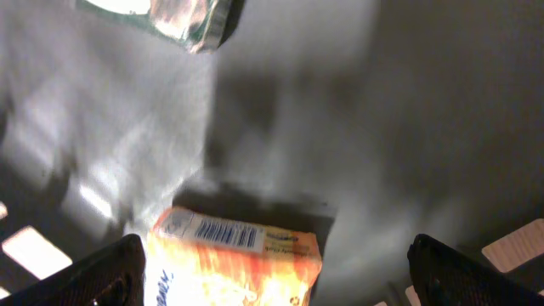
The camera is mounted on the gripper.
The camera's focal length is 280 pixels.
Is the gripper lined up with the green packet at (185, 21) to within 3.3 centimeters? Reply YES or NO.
NO.
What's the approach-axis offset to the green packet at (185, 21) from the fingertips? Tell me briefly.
Approximately 2.4 centimeters.
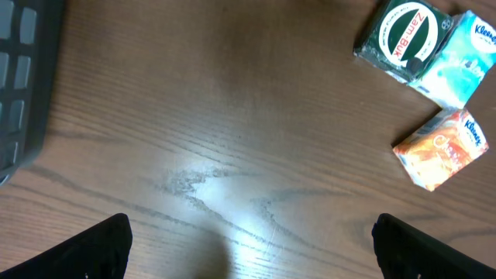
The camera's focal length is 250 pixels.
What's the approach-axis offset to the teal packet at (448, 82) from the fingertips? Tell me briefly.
Approximately 16.2 centimeters.
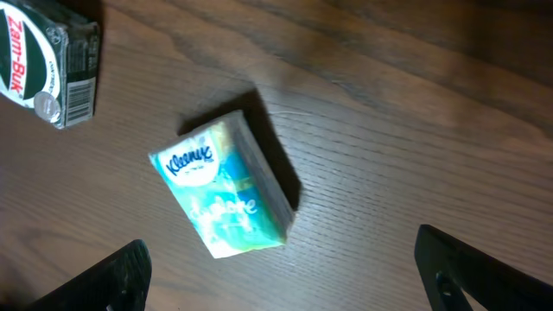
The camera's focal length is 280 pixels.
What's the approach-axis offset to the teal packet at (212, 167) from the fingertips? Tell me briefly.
Approximately 4.9 centimeters.
